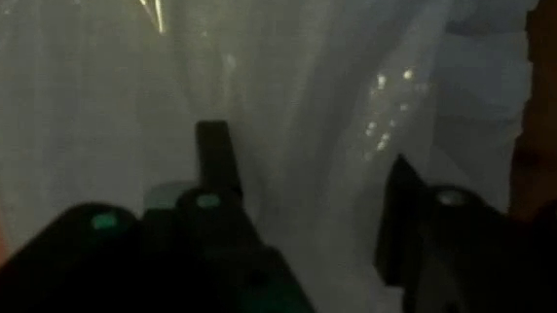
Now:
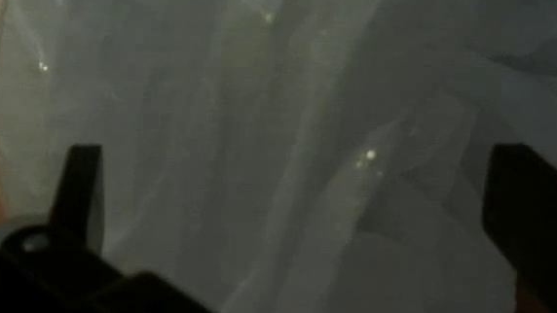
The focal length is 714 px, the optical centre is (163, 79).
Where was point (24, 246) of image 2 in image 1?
on the gripper
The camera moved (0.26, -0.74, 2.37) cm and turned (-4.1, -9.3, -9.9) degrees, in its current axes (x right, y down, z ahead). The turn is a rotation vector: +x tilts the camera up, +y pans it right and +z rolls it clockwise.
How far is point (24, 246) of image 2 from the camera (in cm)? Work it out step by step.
In image 1: it moves with the camera, so can't triangulate
Depth by eye: about 11.4 cm
